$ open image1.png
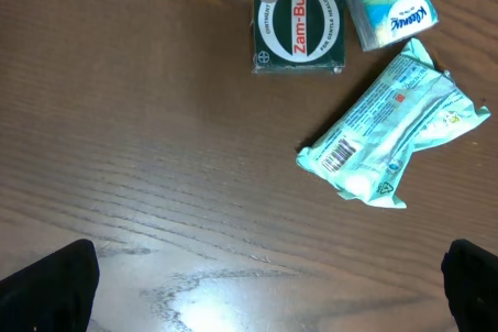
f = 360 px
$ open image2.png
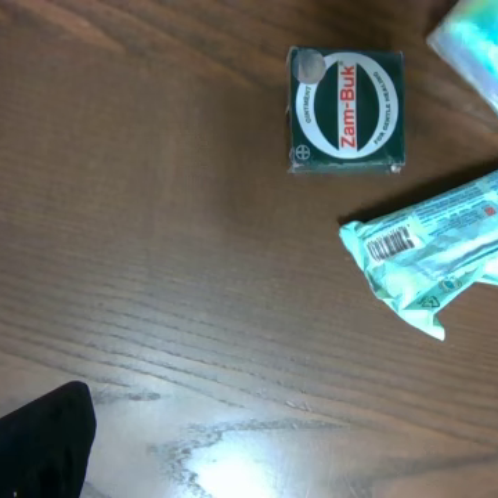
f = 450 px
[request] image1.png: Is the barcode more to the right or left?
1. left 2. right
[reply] 2
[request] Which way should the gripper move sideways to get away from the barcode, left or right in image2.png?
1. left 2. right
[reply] 1
